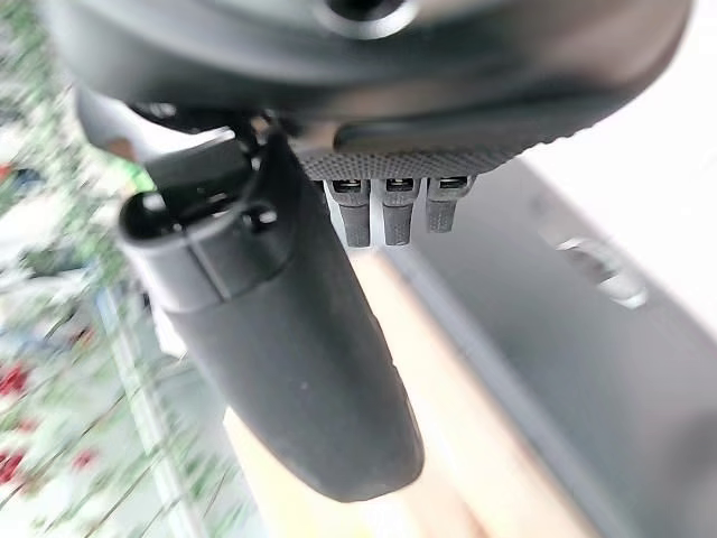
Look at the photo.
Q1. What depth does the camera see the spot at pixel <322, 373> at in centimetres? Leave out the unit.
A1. 6.6

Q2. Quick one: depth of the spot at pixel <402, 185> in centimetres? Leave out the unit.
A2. 11.9

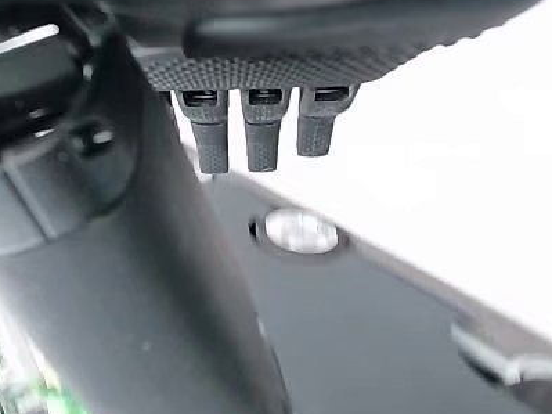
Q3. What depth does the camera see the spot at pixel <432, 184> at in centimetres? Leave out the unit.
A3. 67.9

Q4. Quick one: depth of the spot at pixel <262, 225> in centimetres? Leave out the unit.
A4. 93.5

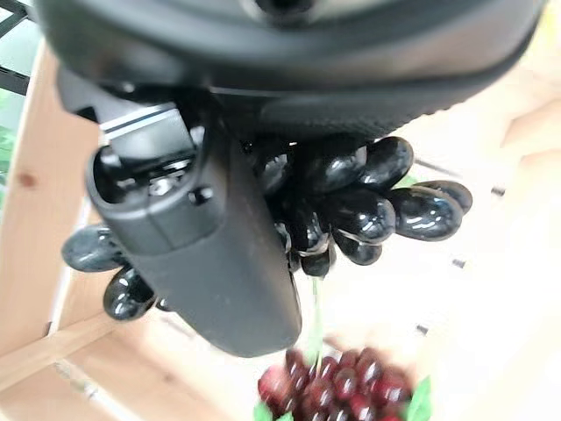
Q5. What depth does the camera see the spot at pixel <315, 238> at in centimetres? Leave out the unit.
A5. 9.6

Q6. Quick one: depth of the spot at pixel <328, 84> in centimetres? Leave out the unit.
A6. 5.1

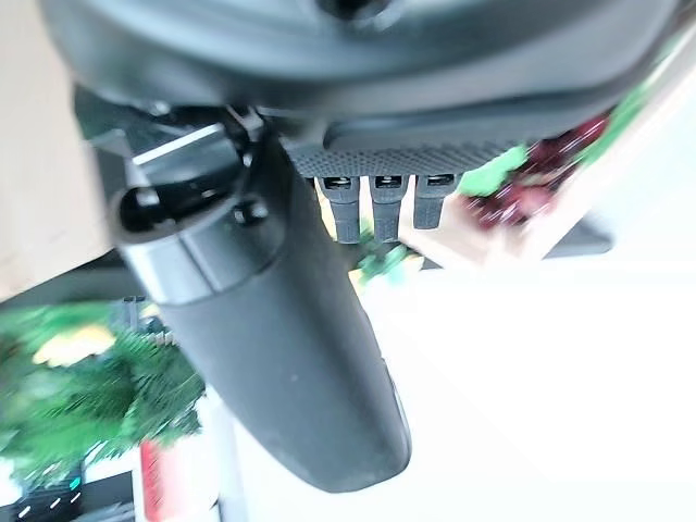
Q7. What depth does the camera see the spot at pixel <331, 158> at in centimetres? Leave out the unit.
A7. 7.4

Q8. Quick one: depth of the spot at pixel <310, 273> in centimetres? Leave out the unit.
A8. 6.3

